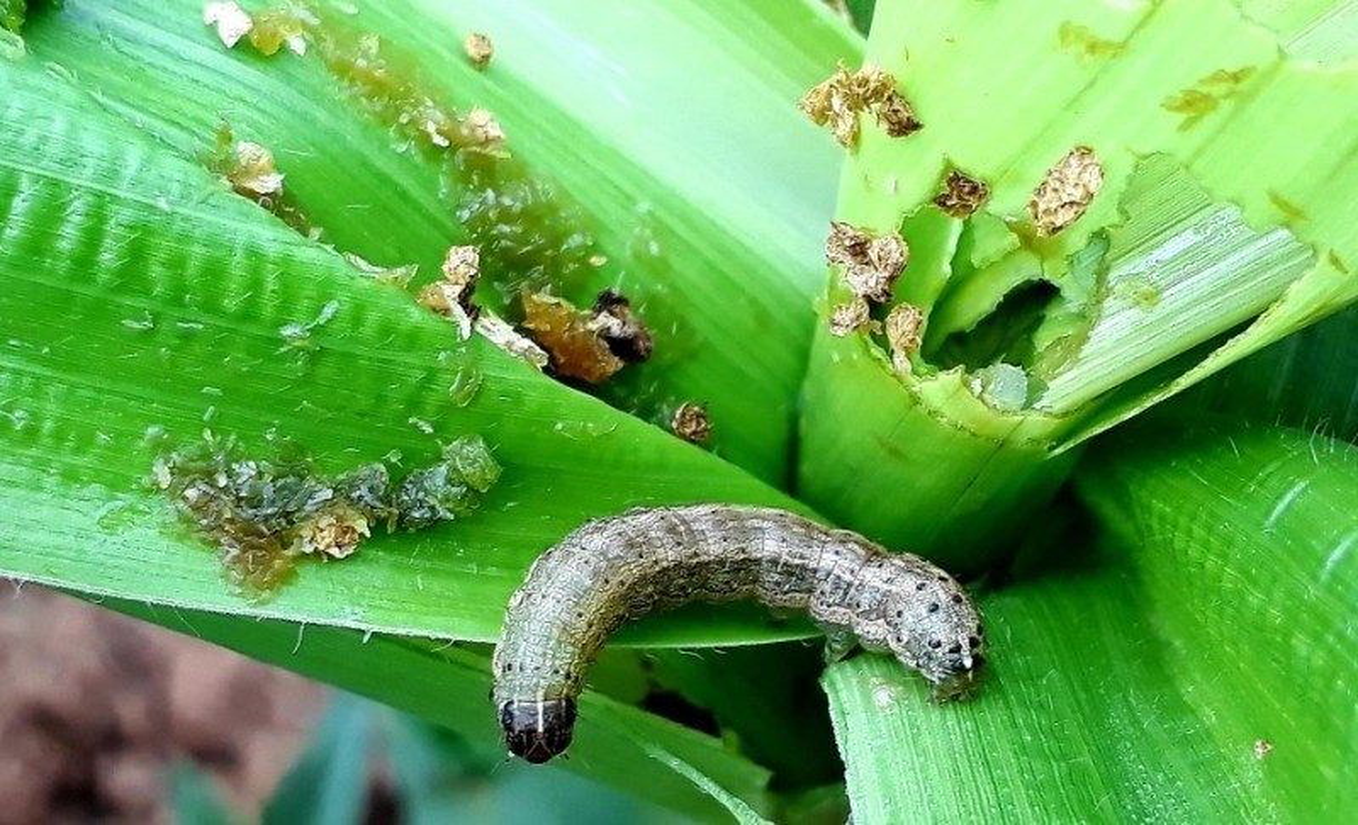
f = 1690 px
[request] How wide should I open the fingers to get around the brown frass clump at pixel [309, 503]? Use cm.
[reply] 0.7 cm.
[request] The brown frass clump at pixel [309, 503] length? Use cm.
[reply] 1.8 cm.
